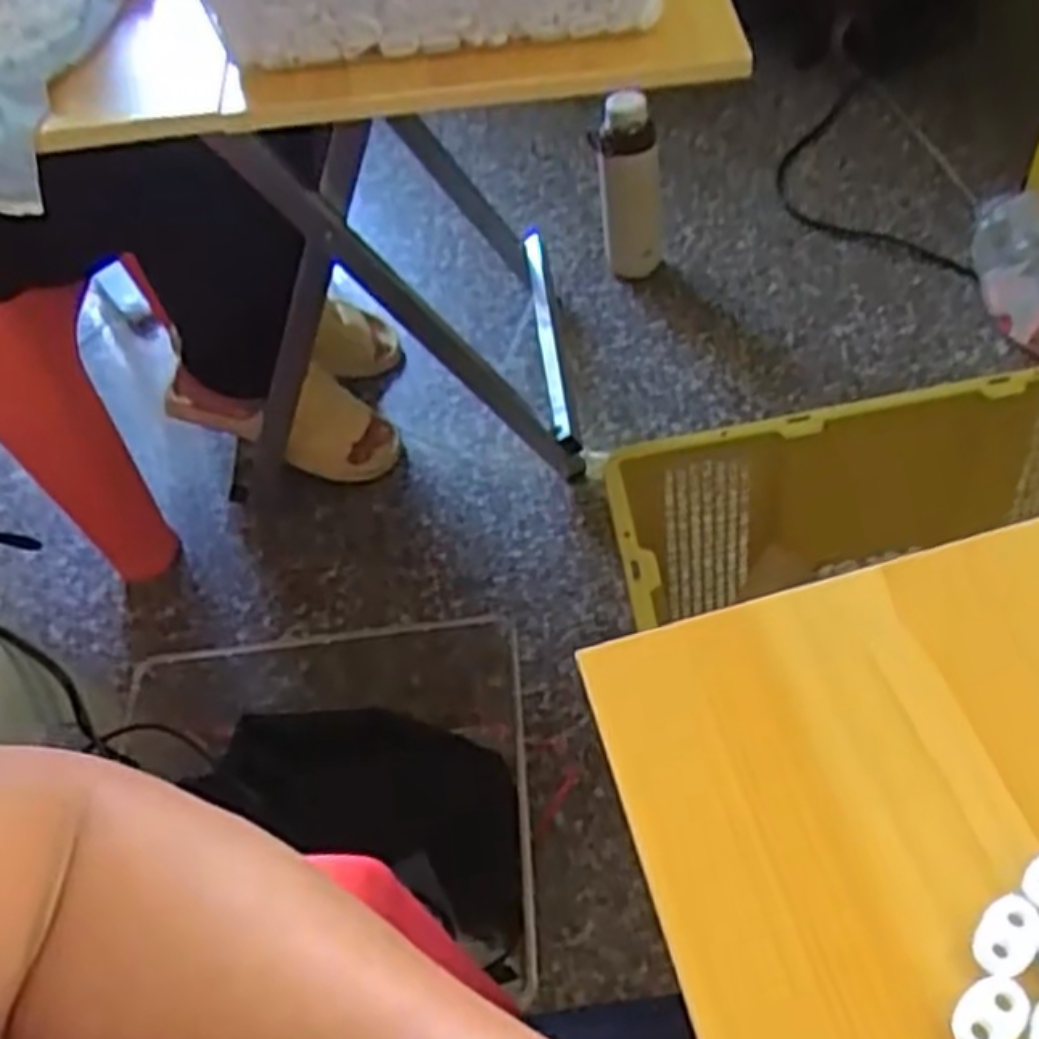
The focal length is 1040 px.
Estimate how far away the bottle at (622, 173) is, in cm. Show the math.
Opposite edges: (618, 91), (641, 279)
Physical size ≈ 22.1 cm
Size in the image = √((641 - 618)² + (279 - 91)²) = 189 px
Distance from the camera = focal length × physical size / size in the image = 1040 × 22.1 / 189 = 121.6 cm
